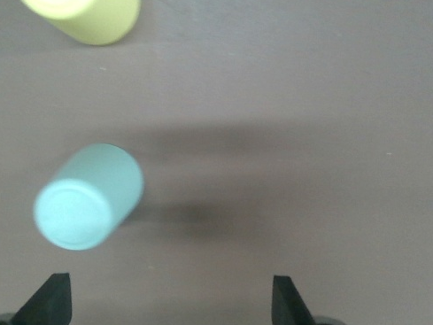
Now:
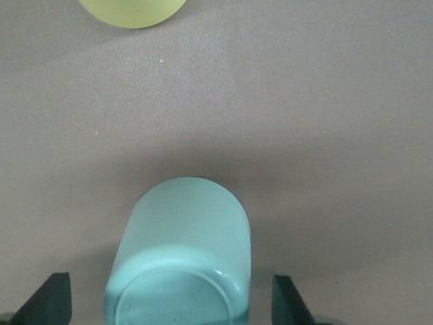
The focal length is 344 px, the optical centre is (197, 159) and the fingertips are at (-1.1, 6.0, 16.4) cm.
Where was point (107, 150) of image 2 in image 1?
[58, 117]
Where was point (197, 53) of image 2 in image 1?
[127, 68]
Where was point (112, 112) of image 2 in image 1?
[65, 94]
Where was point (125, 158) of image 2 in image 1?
[69, 124]
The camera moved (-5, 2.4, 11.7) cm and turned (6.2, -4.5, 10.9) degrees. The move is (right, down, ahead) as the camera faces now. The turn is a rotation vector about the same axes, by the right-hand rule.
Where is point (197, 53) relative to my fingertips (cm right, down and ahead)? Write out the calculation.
Match in image 1: (127, 68)
Lens distortion: small
Corrected for the turn = (127, 68) rotated by (-6.2, 4.5, -10.9) degrees = (144, 119)
Disparity in y = 119 - 53 = 66 px
Pixels from centre = 119 - 159 = -40 px
Depth = (focal length × move down - pixels from centre × move ahead) / disparity = (344 × 2.4 - (-40) × 11.7) / 66 = (825.6 - (-468)) / 66 = 1293.6 / 66 = 19.6 cm
Right of the camera = (x - centre x) × depth / focal length = (197 - 197) × 19.6 / 344 = 0.0 cm
Down from the camera = (y - centre y) × depth / focal length = (53 - 159) × 19.6 / 344 = -6.0 cm
From the fingertips = (right, down, depth) - fingertips = (0.0, -6.0, 19.6) - (-1.1, 6.0, 16.4) = (1.1, -12.0, 3.2) cm
Is that point where the fingertips would close? no
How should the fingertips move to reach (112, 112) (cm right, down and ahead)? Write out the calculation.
Match in image 1: (65, 94)
Lens distortion: small
Corrected for the turn = (65, 94) rotated by (-6.2, 4.5, -10.9) degrees = (90, 155)
Disparity in y = 155 - 112 = 43 px
Pixels from centre = 155 - 159 = -4 px
Depth = (focal length × move down - pixels from centre × move ahead) / disparity = (344 × 2.4 - (-4) × 11.7) / 43 = (825.6 - (-46.8)) / 43 = 872.4 / 43 = 20.3 cm
Right of the camera = (x - centre x) × depth / focal length = (112 - 197) × 20.3 / 344 = -5.0 cm
Down from the camera = (y - centre y) × depth / focal length = (112 - 159) × 20.3 / 344 = -2.8 cm
From the fingertips = (right, down, depth) - fingertips = (-5.0, -2.8, 20.3) - (-1.1, 6.0, 16.4) = (-3.9, -8.8, 3.9) cm
Is that point where the fingertips would close? no
